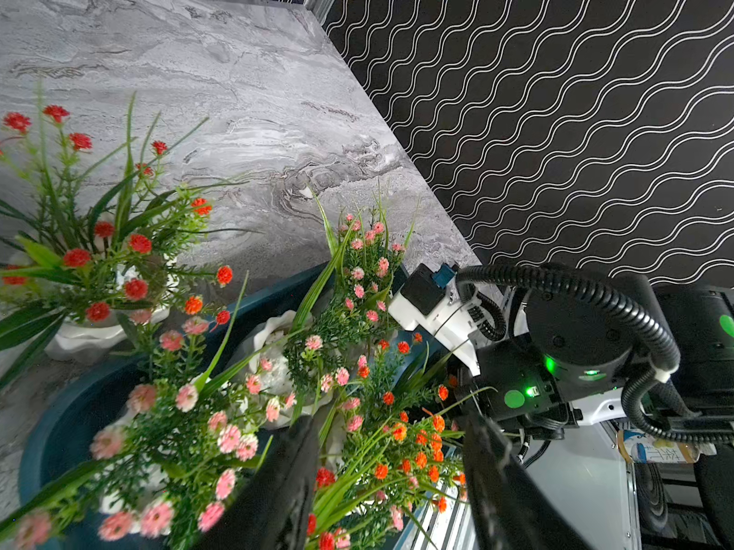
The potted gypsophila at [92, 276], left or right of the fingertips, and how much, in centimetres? 15.7 to the left
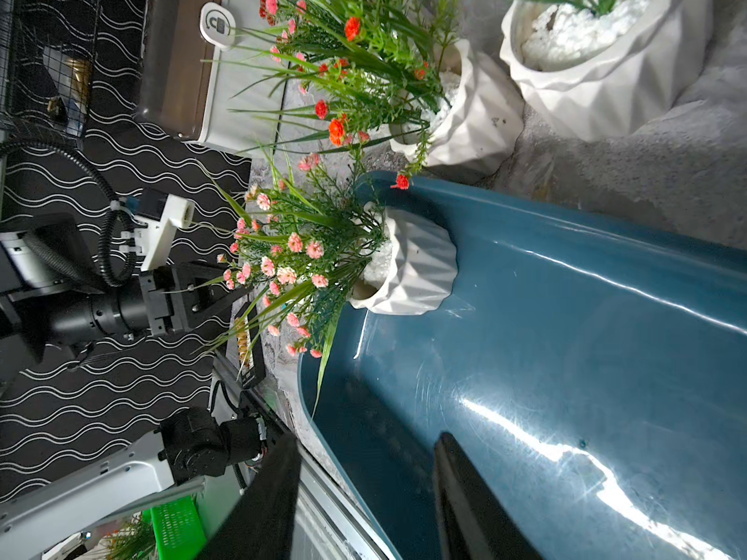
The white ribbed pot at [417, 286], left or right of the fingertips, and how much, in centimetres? 3.8 to the right
